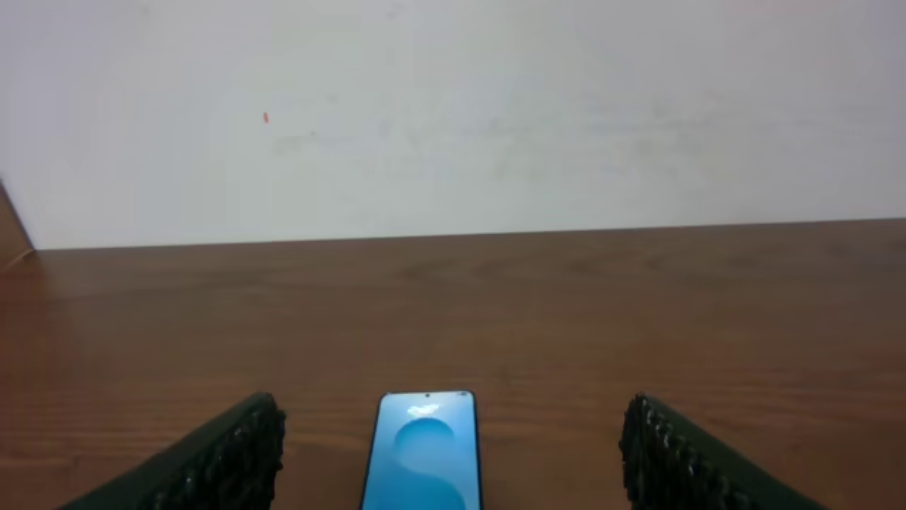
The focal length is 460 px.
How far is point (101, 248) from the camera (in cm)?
62.4
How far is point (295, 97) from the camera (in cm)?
54.3
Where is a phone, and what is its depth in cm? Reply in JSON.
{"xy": [423, 454], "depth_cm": 30.9}
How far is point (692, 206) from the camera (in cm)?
63.6
